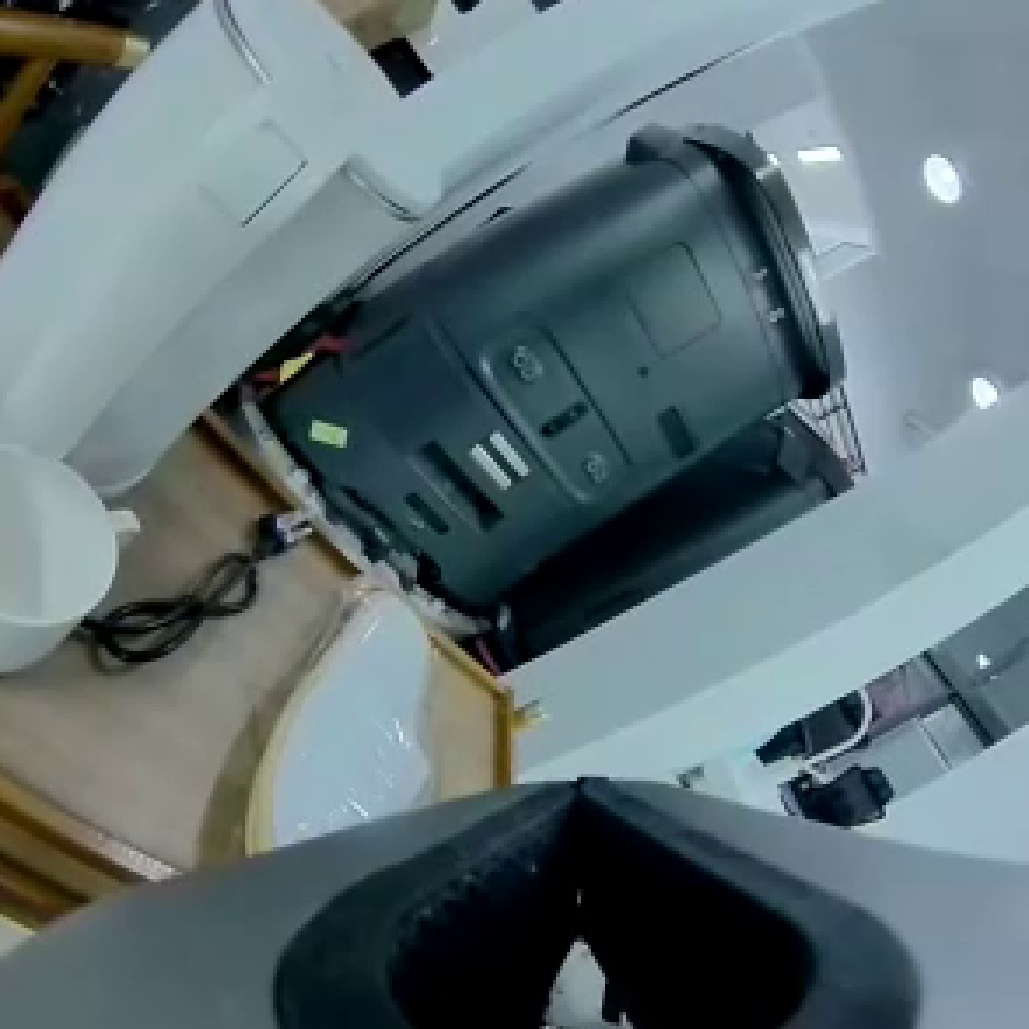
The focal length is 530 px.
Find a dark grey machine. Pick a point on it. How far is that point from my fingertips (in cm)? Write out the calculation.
Where the fingertips would meet: at (614, 778), depth ≈ 11.0 cm
Dark grey machine: at (498, 404), depth ≈ 84.1 cm
Forward = object depth − fingertip depth = 84.1 − 11.0 = 73.1 cm
Right of the fingertips ≈ -13.7 cm
Down from the fingertips ≈ -26.9 cm
Total distance = √(forward² + right² + down²) = √(73.1² + (-13.7)² + (-26.9)²) = 79.1 cm
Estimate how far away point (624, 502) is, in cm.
102.3
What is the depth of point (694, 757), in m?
0.90
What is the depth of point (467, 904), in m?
0.07
